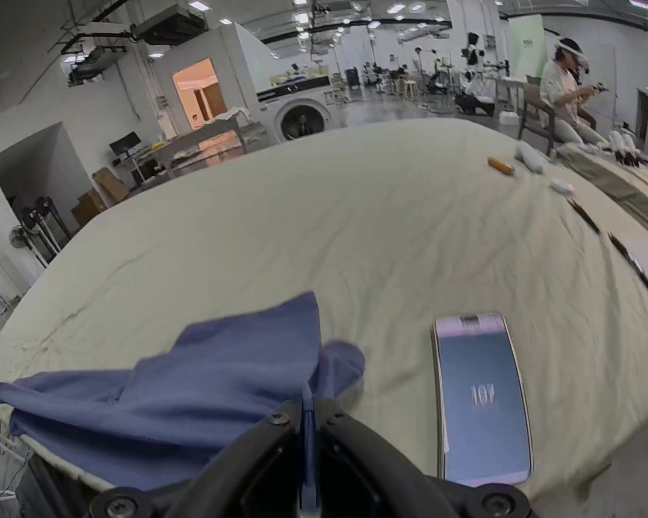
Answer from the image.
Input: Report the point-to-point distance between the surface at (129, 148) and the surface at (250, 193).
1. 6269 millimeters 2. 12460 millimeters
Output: 1
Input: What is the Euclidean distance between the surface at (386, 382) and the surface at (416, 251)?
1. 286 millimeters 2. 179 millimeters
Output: 2
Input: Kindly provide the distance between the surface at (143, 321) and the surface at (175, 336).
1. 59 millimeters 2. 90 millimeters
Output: 2
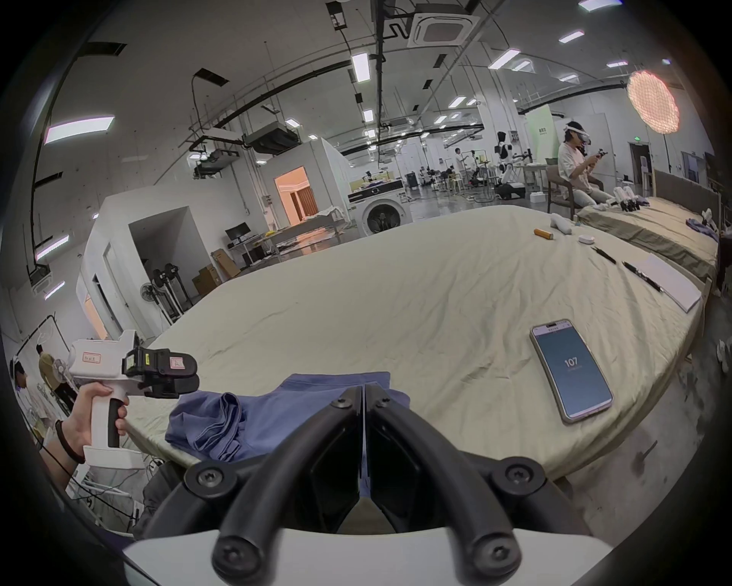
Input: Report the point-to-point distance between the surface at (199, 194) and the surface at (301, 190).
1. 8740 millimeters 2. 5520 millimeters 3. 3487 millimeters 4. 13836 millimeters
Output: 3
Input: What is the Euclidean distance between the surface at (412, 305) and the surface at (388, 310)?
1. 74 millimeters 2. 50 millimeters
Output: 2
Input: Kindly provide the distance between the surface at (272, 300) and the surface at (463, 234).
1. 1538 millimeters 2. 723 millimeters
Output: 2
